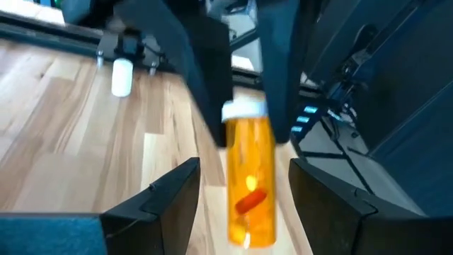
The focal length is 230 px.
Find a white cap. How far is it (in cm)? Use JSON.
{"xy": [241, 108], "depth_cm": 9.7}
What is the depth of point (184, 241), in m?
0.080
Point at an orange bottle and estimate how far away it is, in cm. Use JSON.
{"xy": [250, 142], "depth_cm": 9.5}
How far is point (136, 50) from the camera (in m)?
0.502
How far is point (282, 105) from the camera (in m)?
0.092
